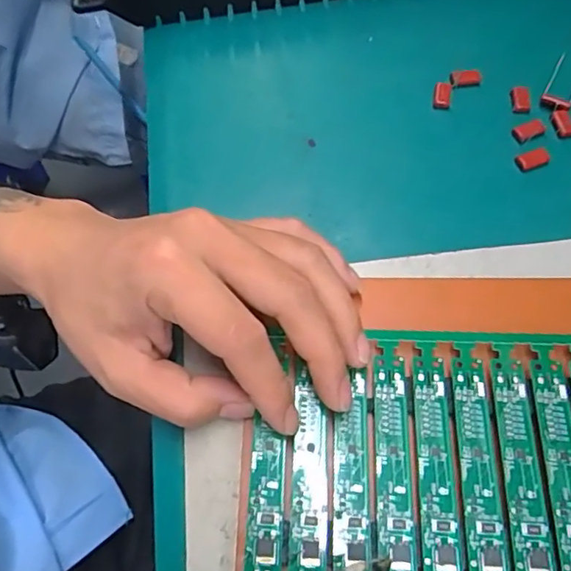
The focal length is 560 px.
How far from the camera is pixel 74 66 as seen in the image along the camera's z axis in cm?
60.9

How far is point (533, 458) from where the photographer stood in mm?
226

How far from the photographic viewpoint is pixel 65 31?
0.60 m

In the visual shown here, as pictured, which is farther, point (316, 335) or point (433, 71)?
point (433, 71)

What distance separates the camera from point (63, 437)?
411 millimetres

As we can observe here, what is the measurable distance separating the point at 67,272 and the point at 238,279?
7.8 centimetres

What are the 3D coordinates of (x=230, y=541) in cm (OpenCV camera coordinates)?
(-2.2, 10.4, 22.8)

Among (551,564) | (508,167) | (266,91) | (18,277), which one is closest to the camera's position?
(551,564)

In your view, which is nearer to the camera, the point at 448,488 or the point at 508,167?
the point at 448,488

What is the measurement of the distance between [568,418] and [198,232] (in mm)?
170

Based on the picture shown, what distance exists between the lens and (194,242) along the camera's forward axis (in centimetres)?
22.3

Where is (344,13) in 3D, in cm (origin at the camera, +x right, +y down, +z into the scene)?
(3.8, -17.5, 36.4)

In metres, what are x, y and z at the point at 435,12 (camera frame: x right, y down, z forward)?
(0.095, -0.172, 0.357)

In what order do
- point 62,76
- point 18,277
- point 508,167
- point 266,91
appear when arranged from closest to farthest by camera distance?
point 18,277 → point 508,167 → point 266,91 → point 62,76

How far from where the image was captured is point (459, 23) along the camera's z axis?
34.9 centimetres

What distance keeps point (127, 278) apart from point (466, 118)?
21.5cm

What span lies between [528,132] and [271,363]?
0.20 meters

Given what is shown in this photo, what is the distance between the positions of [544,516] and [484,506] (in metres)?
0.02

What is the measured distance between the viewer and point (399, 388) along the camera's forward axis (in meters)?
0.24

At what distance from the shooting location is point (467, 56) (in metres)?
0.33

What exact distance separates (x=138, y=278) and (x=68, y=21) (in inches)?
19.72

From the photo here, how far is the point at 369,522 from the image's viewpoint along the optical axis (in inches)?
8.57
